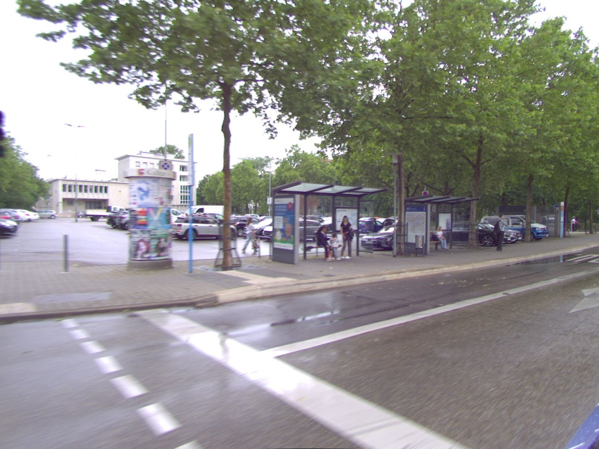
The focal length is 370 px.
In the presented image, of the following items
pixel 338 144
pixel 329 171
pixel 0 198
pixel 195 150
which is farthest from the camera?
pixel 329 171

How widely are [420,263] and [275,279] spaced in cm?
584

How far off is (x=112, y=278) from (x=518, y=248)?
18923mm

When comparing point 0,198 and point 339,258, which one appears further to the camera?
point 0,198

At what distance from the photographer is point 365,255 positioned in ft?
52.4

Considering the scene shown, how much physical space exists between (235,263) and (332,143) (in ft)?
26.6

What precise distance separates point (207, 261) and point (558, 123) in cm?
1730

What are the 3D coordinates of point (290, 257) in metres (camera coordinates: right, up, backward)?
(-0.30, -1.10, -12.73)

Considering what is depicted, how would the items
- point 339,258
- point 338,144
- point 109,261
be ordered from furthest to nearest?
point 338,144 > point 339,258 > point 109,261

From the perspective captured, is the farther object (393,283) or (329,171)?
(329,171)

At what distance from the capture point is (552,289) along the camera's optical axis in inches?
335

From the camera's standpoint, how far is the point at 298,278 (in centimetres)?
874

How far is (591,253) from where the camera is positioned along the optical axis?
57.2ft

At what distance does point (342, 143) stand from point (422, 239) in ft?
17.5

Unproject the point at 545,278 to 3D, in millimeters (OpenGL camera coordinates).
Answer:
(6848, -1431, -10118)

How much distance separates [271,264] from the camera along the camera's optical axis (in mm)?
12128

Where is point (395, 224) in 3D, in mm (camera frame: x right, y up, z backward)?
(4096, -11, -15683)

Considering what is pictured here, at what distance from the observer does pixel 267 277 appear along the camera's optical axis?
8.88m

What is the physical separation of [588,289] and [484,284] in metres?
2.20

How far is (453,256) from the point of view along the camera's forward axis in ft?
51.0

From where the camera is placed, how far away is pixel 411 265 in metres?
11.8

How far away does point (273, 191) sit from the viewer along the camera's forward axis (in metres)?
13.6

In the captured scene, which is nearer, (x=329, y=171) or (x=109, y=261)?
(x=109, y=261)
